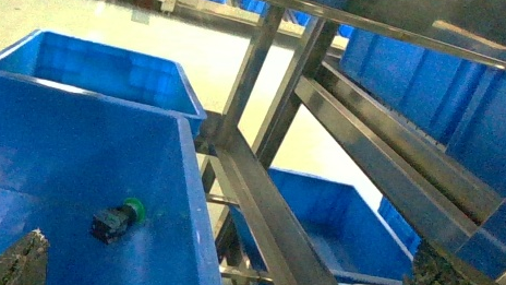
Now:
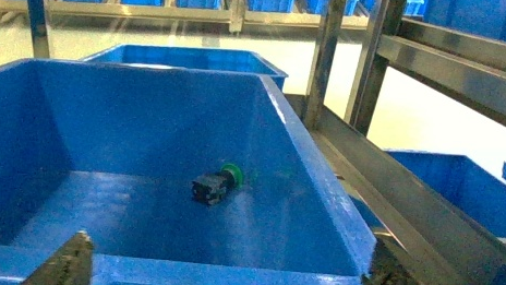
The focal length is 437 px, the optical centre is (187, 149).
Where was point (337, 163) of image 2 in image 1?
[239, 192]
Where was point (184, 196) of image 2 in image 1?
[82, 226]
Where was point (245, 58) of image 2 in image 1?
[169, 68]
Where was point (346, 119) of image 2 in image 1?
[255, 145]
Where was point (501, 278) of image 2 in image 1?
out of view
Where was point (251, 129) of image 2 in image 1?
[160, 168]
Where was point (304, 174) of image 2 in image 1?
out of view
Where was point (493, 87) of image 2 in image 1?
[383, 164]
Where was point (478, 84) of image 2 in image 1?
[372, 155]
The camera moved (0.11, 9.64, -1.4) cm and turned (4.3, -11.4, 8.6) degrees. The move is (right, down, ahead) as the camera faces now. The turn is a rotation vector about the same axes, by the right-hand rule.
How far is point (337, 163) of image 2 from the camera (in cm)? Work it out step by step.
Same point in image 1: (239, 192)
Lens distortion: small
With the camera's turn undone = (239, 192) rotated by (-4.3, 11.4, -8.6) degrees = (340, 213)
Disparity in y = 213 − 163 = 50 px
Pixels from centre = 213 − 149 = 64 px
Depth = (focal length × move down − pixels from centre × move ahead) ÷ disparity = (437 × 9.64 − 64 × (-1.4)) ÷ 50 = (4212.68 − (-89.6)) ÷ 50 = 4302.28 ÷ 50 = 86.0 cm
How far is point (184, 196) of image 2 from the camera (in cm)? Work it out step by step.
Same point in image 1: (82, 226)
Lens distortion: small
With the camera's turn undone = (82, 226) rotated by (-4.3, 11.4, -8.6) degrees = (185, 266)
Disparity in y = 266 − 196 = 70 px
Pixels from centre = 266 − 149 = 117 px
Depth = (focal length × move down − pixels from centre × move ahead) ÷ disparity = (437 × 9.64 − 117 × (-1.4)) ÷ 70 = (4212.68 − (-163.8)) ÷ 70 = 4376.48 ÷ 70 = 62.5 cm
